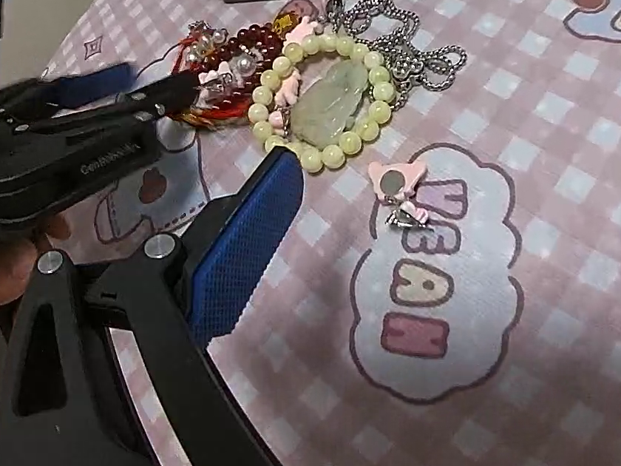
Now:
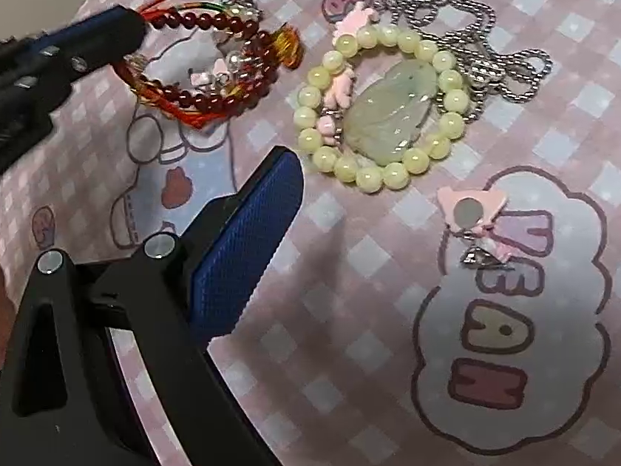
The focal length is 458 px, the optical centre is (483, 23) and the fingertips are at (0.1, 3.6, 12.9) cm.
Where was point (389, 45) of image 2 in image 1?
[329, 50]
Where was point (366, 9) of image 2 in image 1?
[311, 23]
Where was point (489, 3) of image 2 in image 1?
[414, 10]
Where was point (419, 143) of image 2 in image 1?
[353, 129]
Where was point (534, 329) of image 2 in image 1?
[454, 283]
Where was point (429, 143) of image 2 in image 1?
[360, 127]
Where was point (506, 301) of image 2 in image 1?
[428, 259]
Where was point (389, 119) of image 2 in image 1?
[328, 110]
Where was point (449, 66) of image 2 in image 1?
[378, 63]
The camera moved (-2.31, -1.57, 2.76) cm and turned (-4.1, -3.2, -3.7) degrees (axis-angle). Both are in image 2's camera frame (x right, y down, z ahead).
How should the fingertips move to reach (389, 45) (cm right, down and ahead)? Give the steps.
Same point in image 1: (329, 50)
Lens distortion: small
Without the rotation = (329, 50) rotated by (4.1, 3.2, 3.7) degrees = (357, 8)
Disparity in y = 8 − 45 = -37 px
Pixels from centre = 8 − 23 = -15 px
Depth = (focal length × move down − pixels from centre × move ahead) ÷ disparity = (458 × (-1.57) − (-15) × 2.76) ÷ (-37) = (-719.06 − (-41.4)) ÷ (-37) = -677.66 ÷ (-37) = 18.3 cm
Right of the camera = (x − centre x) × depth ÷ focal length = (389 − 483) × 18.3 ÷ 458 = -3.8 cm
Down from the camera = (y − centre y) × depth ÷ focal length = (45 − 23) × 18.3 ÷ 458 = 0.9 cm
From the fingertips = (right, down, depth) − fingertips = (-3.8, 0.9, 18.3) − (0.1, 3.6, 12.9) = (-3.9, -2.7, 5.4) cm
If I closed now, would that point be between the fingertips? no
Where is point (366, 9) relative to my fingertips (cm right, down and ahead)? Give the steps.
Same point in image 1: (311, 23)
Lens distortion: small
Without the rotation = (311, 23) rotated by (4.1, 3.2, 3.7) degrees = (340, -20)
Disparity in y = -20 − 9 = -29 px
Pixels from centre = -20 − 23 = -43 px
Depth = (focal length × move down − pixels from centre × move ahead) ÷ disparity = (458 × (-1.57) − (-43) × 2.76) ÷ (-29) = (-719.06 − (-118.68)) ÷ (-29) = -600.38 ÷ (-29) = 20.7 cm
Right of the camera = (x − centre x) × depth ÷ focal length = (366 − 483) × 20.7 ÷ 458 = -5.3 cm
Down from the camera = (y − centre y) × depth ÷ focal length = (9 − 23) × 20.7 ÷ 458 = -0.6 cm
From the fingertips = (right, down, depth) − fingertips = (-5.3, -0.6, 20.7) − (0.1, 3.6, 12.9) = (-5.4, -4.2, 7.8) cm
If I closed now, would that point be between the fingertips? no
